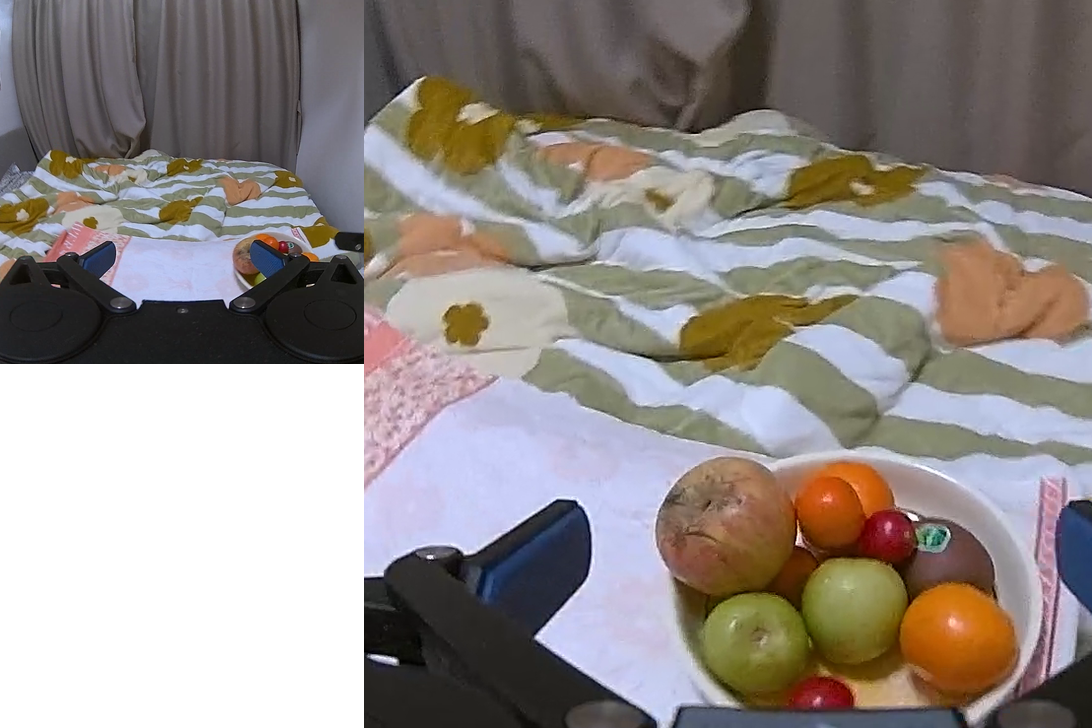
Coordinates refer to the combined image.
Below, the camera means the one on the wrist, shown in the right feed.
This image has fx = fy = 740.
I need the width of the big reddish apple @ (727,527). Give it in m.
0.070 m
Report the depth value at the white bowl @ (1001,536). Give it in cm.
40.4 cm
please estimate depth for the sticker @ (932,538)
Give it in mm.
380 mm
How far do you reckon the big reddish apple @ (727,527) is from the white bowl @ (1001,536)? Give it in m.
0.165 m
